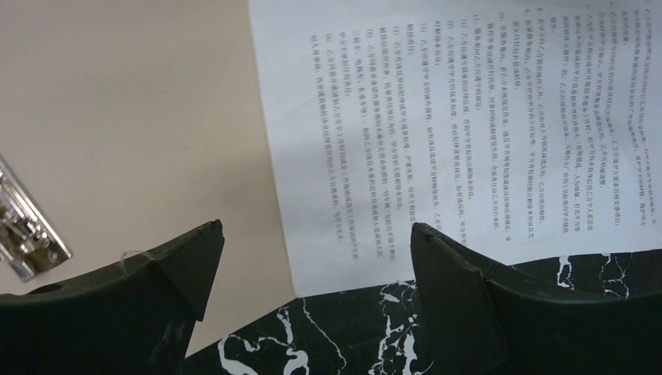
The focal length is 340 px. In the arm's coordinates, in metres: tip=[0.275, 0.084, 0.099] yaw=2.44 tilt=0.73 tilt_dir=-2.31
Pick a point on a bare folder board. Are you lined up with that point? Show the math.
Bare folder board: pixel (134, 150)
Where the gripper would land if lowered straight down: (314, 198)
Gap right in the picture ~ -0.117 m
Gap up in the picture ~ 0.033 m
Picture right, in the arm's axes = (cos(yaw), sin(yaw)) = (cos(2.44), sin(2.44)) = (-0.764, 0.645)
Picture up, in the arm's axes = (-sin(yaw), cos(yaw)) = (-0.645, -0.764)
Move = gap right * picture right + gap up * picture up = -0.117 * (-0.764, 0.645) + 0.033 * (-0.645, -0.764) = (0.068, -0.101) m
Goal = tip + move = (0.275, 0.084) + (0.068, -0.101) = (0.343, -0.017) m
Length of the move = sqrt(0.068**2 + (-0.101)**2) = 0.122 m
Lined up (within 0.02 m)? 0.122 >= 0.02, so no
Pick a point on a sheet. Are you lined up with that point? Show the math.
Sheet: pixel (463, 113)
Where the gripper would land if lowered straight down: (314, 198)
Gap right in the picture ~ 0.103 m
Gap up in the picture ~ 0.057 m
Picture right, in the arm's axes = (cos(yaw), sin(yaw)) = (cos(2.44), sin(2.44)) = (-0.764, 0.645)
Picture up, in the arm's axes = (-sin(yaw), cos(yaw)) = (-0.645, -0.764)
Move = gap right * picture right + gap up * picture up = 0.103 * (-0.764, 0.645) + 0.057 * (-0.645, -0.764) = (-0.115, 0.023) m
Goal = tip + move = (0.275, 0.084) + (-0.115, 0.023) = (0.160, 0.107) m
Length of the move = sqrt((-0.115)**2 + 0.023**2) = 0.117 m
Lined up (within 0.02 m)? 0.117 >= 0.02, so no
